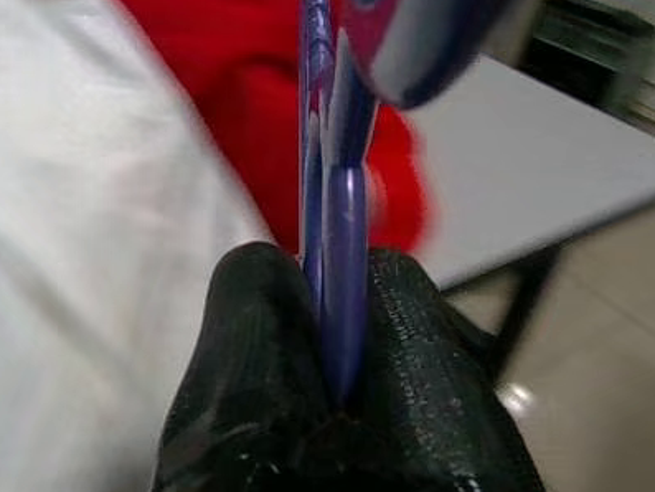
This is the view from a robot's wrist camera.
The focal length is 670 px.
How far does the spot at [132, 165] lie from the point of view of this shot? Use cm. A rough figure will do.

Roughly 24 cm from the viewpoint.

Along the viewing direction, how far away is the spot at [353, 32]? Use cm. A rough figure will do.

Somewhere near 6 cm.

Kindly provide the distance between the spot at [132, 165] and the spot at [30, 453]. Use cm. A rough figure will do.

It's about 11 cm.

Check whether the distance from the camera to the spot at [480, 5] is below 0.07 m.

yes

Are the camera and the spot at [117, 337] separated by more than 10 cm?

yes

